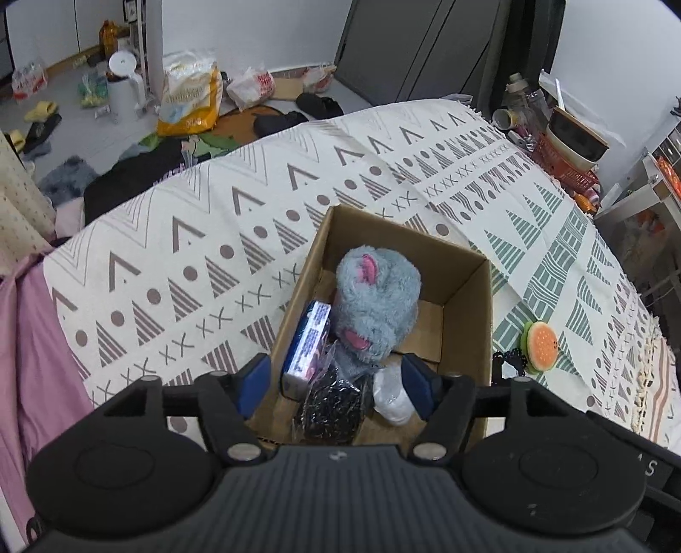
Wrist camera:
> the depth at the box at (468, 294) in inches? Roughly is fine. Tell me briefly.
11 in from the camera.
